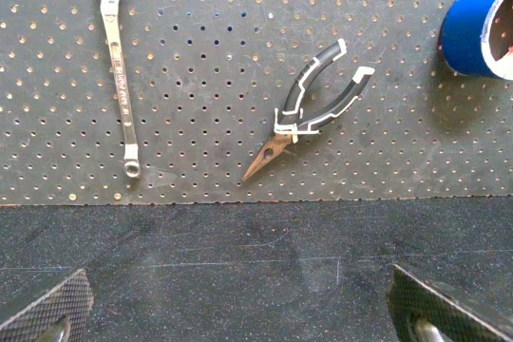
What advance is still needed to bring the fingertips level with the pliers?
22.7cm.
How far is it, along the gripper's heading, from the fingertips to the pegboard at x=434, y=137?
28.6cm.
if the hand moves 60cm straight ahead, does it still fall short of the tape roll
Answer yes or no.
No.
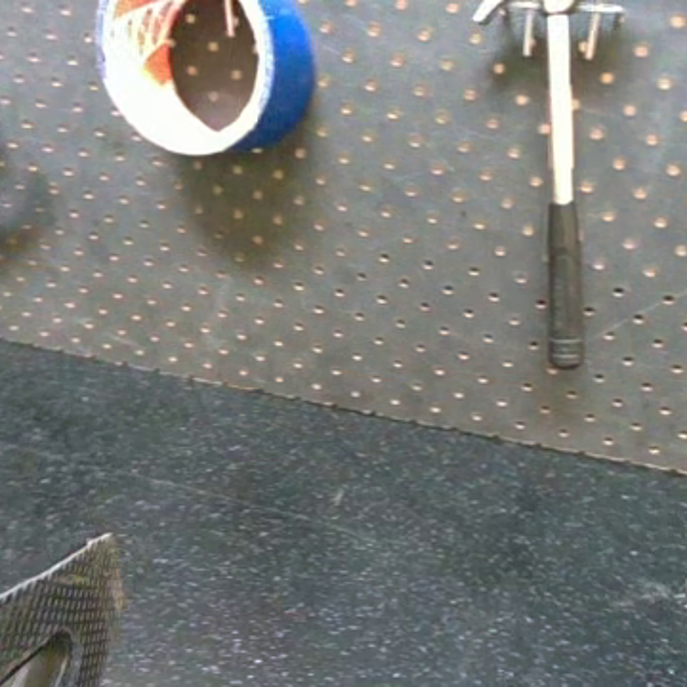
What advance is still needed to bring the fingertips level with the pegboard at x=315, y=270?
27.3cm.
How far is it, along the gripper's heading, from the fingertips to the tape roll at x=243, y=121?
23.3cm.
